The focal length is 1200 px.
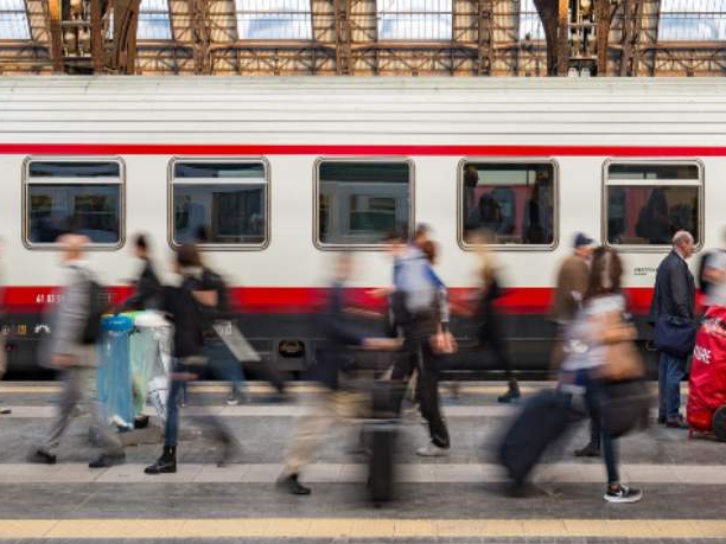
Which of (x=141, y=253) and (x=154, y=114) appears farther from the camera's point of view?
(x=154, y=114)

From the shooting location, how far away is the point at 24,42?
3974cm

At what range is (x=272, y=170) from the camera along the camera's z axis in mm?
13640

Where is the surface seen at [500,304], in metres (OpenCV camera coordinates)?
(1.56, 0.36, 13.65)

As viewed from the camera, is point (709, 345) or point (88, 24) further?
point (88, 24)

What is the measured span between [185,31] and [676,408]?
102 feet

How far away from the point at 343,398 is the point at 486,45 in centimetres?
3112

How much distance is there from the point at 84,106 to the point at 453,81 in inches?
168

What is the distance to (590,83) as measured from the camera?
552 inches

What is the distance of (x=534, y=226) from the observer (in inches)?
538

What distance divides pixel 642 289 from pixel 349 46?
85.8ft

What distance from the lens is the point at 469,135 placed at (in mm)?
13734

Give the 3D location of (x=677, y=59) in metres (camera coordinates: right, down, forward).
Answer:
(10.28, -6.93, 39.22)

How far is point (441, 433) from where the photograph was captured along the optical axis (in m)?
9.50

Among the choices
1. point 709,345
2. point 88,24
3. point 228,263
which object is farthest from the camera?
point 88,24

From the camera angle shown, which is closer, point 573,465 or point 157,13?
point 573,465

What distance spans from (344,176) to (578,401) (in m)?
4.06

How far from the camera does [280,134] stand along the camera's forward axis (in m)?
13.7

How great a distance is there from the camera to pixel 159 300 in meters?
8.76

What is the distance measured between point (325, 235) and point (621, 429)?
6.47m

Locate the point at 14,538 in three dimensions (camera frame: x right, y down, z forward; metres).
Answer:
(-2.03, 1.56, 7.05)

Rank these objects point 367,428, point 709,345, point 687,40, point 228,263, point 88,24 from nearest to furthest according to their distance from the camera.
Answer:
point 367,428 < point 709,345 < point 228,263 < point 88,24 < point 687,40

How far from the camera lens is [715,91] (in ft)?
45.4
